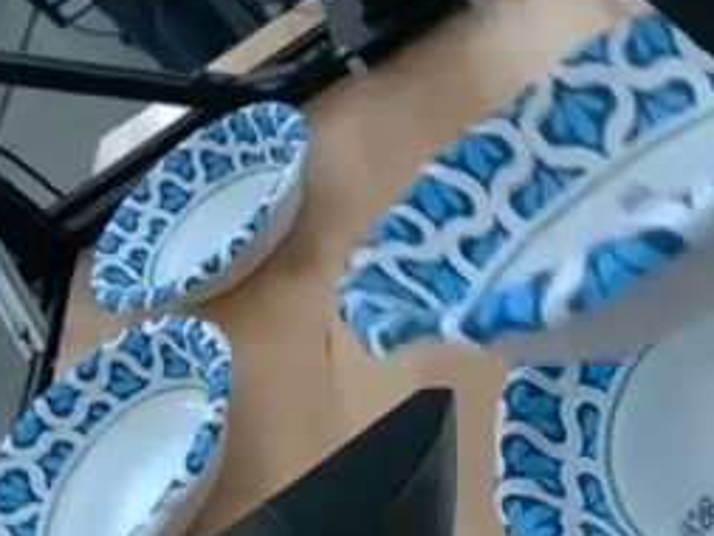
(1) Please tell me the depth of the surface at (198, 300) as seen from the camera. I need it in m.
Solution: 0.675 m
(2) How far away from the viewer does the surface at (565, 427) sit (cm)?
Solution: 33.2 cm
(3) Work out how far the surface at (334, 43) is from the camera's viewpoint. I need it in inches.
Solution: 30.2 in
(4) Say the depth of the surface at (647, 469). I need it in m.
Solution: 0.323 m
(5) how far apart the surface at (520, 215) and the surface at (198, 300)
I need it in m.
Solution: 0.386 m
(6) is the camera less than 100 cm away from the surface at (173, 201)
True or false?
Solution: true
